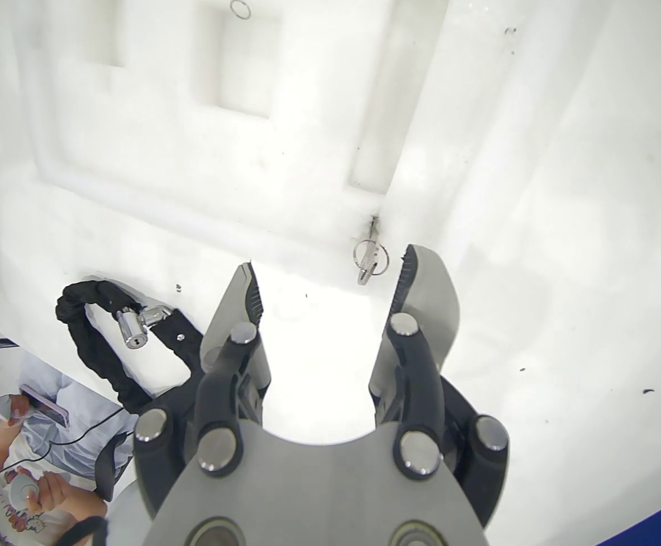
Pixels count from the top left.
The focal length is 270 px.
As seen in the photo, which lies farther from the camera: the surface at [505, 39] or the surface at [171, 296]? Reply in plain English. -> Looks like the surface at [171, 296].
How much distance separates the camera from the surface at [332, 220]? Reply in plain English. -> 15.5cm from the camera.
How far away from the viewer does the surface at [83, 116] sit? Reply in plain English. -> 16.8cm from the camera.
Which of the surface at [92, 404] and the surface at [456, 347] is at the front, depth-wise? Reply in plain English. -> The surface at [456, 347] is closer to the camera.
